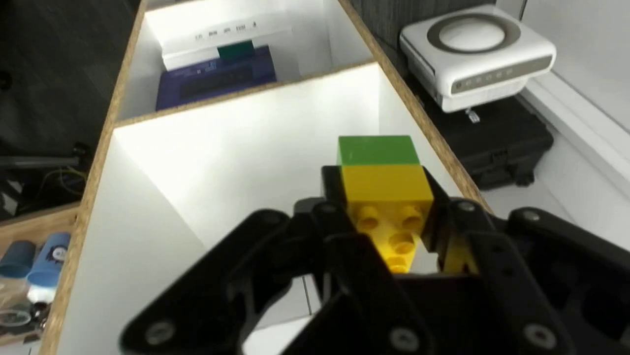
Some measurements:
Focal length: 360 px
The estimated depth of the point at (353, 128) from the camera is 41 cm.
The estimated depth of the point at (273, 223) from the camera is 11 cm.
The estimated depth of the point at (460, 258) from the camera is 10 cm.
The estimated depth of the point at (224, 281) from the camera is 9 cm.
